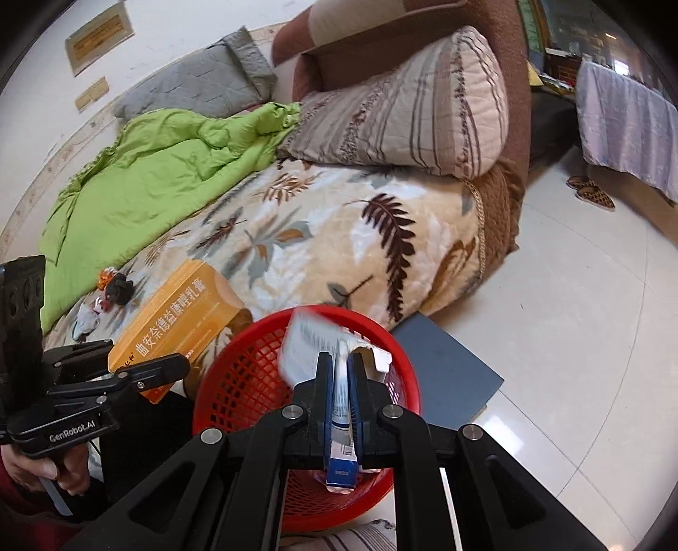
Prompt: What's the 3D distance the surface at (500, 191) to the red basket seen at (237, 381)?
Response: Roughly 502 millimeters

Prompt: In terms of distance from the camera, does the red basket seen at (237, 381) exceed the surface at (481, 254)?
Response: No

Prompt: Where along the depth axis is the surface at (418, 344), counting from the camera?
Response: Roughly 389 millimeters

